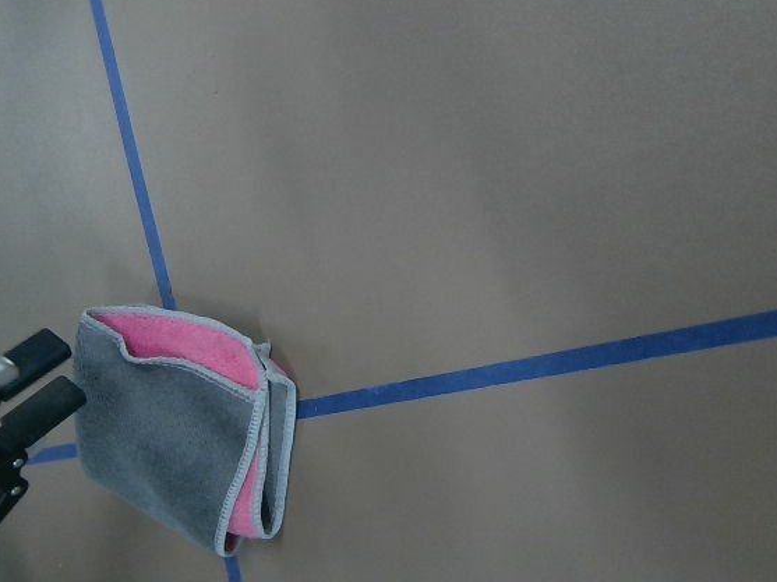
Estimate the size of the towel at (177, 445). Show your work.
Real size ≈ 12.9 cm
Endpoints: (167, 526), (193, 316)
Size in pixels = √((193 − 167)² + (526 − 316)²) = 212 px
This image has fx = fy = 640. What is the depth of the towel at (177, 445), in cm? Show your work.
Distance = focal length × real size ÷ size in pixels = 640 × 12.9 ÷ 212 = 38.9 cm
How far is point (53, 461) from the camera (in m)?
0.454
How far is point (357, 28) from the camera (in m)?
0.330
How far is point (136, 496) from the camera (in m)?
0.389
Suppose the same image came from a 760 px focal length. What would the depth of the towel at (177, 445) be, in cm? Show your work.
Distance = focal length × real size ÷ size in pixels = 760 × 12.9 ÷ 212 = 46.2 cm
